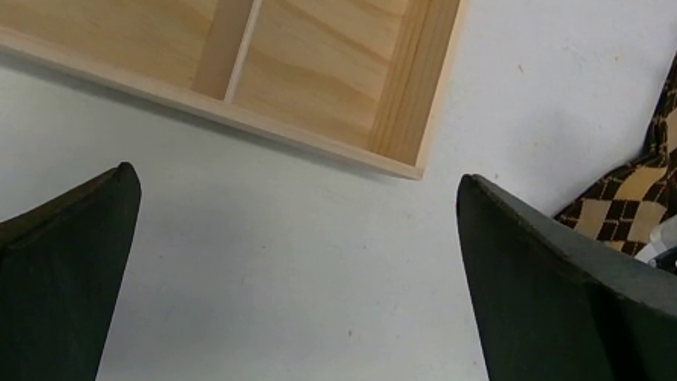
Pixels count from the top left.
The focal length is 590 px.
Should the TCP slide left or right to align with the brown-and-tan argyle sock @ (618, 212)? Answer in JSON.
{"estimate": "right"}
Give the along-axis distance from the fingertip plane to the brown-and-tan argyle sock @ (618, 212). Use m. Answer in JSON.
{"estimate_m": 0.137}
